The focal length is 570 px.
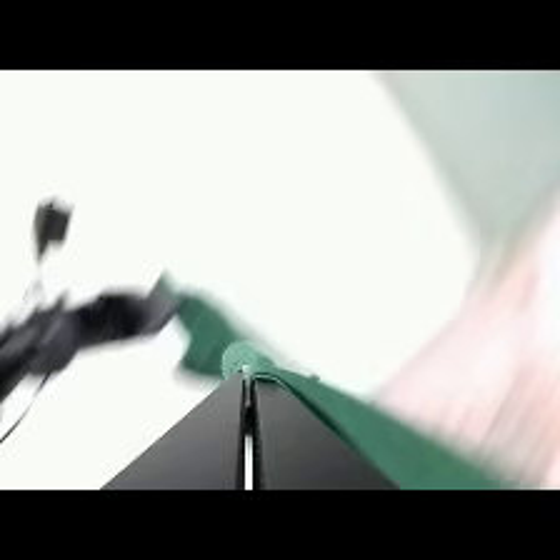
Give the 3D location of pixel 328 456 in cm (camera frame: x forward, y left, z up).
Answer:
(11.2, -1.7, -2.8)

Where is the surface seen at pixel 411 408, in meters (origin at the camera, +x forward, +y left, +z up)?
(1.090, -0.320, -0.186)

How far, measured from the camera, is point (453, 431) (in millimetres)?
953

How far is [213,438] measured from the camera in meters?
0.120

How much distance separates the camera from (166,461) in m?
0.110

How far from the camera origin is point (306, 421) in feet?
0.425

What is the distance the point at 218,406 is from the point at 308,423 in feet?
0.079

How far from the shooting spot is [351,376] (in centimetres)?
125.2

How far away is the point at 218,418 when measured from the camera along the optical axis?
0.131 metres

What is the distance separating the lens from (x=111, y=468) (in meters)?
1.127

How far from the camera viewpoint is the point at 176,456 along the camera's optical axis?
0.111m

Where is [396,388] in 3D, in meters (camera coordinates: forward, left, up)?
(1.189, -0.318, -0.161)

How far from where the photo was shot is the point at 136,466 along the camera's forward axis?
4.25 inches
